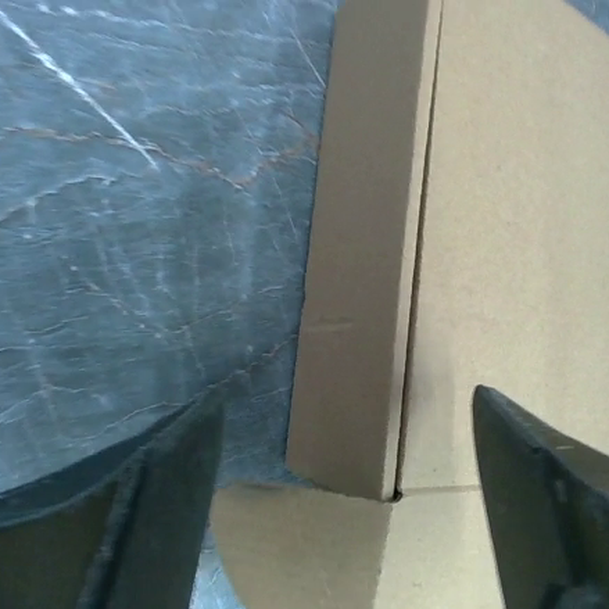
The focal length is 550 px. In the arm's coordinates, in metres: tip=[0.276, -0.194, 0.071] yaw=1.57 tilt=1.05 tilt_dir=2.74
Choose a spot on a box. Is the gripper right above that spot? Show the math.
Box: pixel (537, 225)
Where the gripper would land: (255, 392)
Error right in the image ~ 0.078 m
Error up in the image ~ 0.059 m
Image right, in the arm's axes = (cos(yaw), sin(yaw)) = (cos(1.57), sin(1.57)) = (0.001, 1.000)
Image up, in the arm's axes = (-sin(yaw), cos(yaw)) = (-1.000, 0.001)
Move = error right * image right + error up * image up = 0.078 * (0.001, 1.000) + 0.059 * (-1.000, 0.001) = (-0.059, 0.078) m
Goal = tip + move = (0.276, -0.194) + (-0.059, 0.078) = (0.217, -0.116) m
Length of the move = sqrt((-0.059)**2 + 0.078**2) = 0.098 m
Lined up (within 0.02 m)? 0.098 >= 0.02, so no
